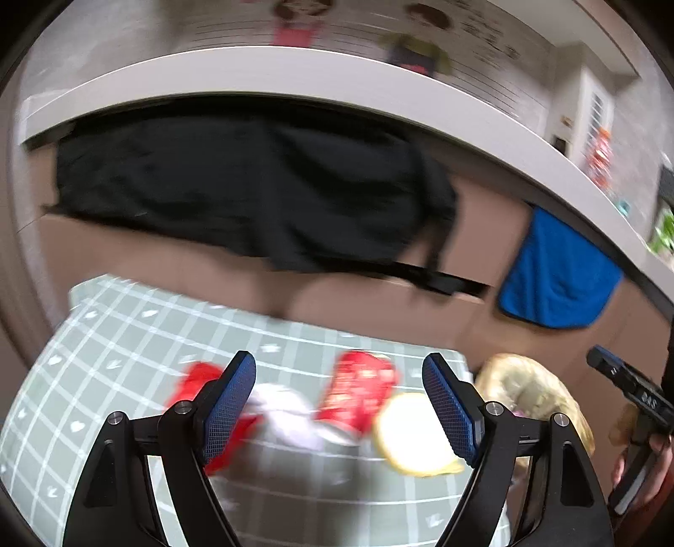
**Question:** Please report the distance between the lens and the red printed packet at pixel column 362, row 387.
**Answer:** around 22.5 cm

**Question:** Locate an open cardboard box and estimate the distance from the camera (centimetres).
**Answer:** no open cardboard box visible

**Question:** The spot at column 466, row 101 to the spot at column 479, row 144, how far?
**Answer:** around 4.7 cm

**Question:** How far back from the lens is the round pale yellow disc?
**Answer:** around 22.9 cm

